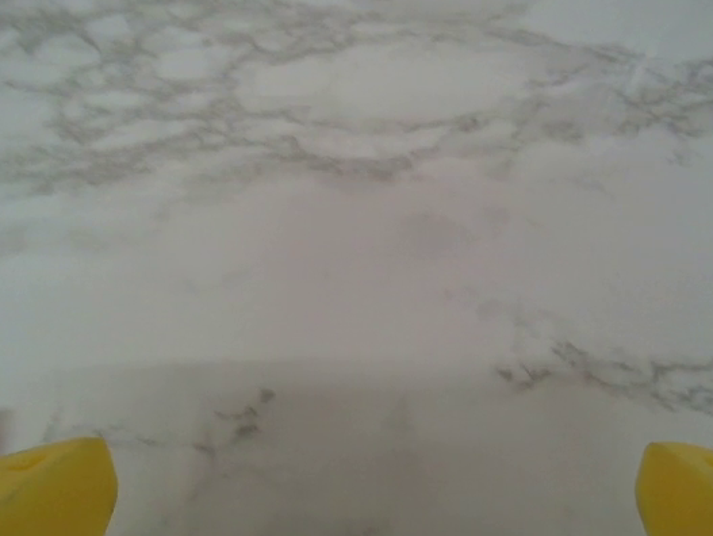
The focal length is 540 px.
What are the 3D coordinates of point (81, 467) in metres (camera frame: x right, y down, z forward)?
(-0.044, 0.032, 0.086)

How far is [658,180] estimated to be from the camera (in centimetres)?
19.6

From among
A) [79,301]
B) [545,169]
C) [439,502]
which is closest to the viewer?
[439,502]

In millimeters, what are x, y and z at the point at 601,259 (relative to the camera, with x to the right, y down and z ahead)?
(82, -3, 175)

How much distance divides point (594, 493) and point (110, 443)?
0.12 metres

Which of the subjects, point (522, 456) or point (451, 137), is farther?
point (451, 137)

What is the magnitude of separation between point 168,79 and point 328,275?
114 millimetres

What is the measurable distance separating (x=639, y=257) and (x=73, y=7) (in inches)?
10.14

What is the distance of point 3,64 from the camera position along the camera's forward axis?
0.22 m

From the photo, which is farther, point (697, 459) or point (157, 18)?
point (157, 18)

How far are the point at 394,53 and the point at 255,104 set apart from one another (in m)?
0.07

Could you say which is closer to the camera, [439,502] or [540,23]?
[439,502]

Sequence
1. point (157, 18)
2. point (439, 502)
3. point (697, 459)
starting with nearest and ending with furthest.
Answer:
point (697, 459) → point (439, 502) → point (157, 18)

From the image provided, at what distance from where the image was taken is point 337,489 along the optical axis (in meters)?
0.13

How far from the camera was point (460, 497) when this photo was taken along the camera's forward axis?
0.431 feet

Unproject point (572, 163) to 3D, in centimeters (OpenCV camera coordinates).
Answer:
(8.2, -4.0, 19.9)

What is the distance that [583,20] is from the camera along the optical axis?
255mm

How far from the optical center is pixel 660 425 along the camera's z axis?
0.14 m

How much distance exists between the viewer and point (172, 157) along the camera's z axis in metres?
0.19

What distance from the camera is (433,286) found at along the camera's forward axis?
0.17 metres

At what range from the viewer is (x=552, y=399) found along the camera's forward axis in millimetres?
146

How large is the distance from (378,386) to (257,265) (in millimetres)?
54

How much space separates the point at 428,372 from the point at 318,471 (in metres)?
0.04
